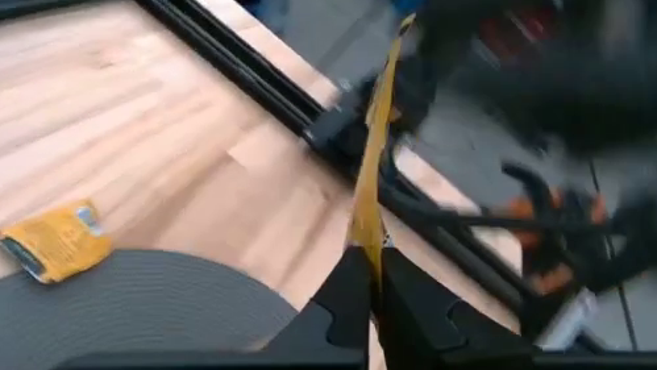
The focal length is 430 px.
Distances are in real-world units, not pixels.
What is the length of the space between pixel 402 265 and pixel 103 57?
516 millimetres

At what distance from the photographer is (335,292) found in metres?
0.078

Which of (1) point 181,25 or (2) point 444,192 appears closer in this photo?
(1) point 181,25

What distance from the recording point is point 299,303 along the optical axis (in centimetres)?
43.3

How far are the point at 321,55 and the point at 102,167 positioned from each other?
248.2 centimetres

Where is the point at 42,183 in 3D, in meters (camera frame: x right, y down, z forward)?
(-0.244, -0.001, 0.366)

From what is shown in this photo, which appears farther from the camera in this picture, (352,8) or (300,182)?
(352,8)

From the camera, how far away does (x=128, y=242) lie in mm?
374

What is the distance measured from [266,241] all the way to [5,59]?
0.312 m

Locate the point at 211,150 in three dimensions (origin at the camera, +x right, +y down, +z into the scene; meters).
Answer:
(-0.136, -0.039, 0.497)

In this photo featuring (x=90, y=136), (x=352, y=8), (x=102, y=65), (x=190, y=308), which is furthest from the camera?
(x=352, y=8)

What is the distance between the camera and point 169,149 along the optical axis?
0.465 metres

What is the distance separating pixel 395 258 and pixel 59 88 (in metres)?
0.459

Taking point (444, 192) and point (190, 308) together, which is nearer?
point (190, 308)

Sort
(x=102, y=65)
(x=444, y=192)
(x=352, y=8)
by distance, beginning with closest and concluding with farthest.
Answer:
(x=102, y=65) → (x=444, y=192) → (x=352, y=8)

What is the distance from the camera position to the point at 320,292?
0.078 metres

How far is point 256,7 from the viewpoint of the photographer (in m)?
2.265

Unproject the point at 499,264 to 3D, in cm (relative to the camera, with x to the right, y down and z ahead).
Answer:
(27.0, 12.5, 66.2)

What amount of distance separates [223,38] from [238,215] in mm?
304

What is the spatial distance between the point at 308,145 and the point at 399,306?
51.8cm

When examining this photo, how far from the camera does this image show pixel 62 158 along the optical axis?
0.390 m

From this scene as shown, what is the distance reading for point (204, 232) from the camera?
424 mm

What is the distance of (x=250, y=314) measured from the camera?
39.2 centimetres
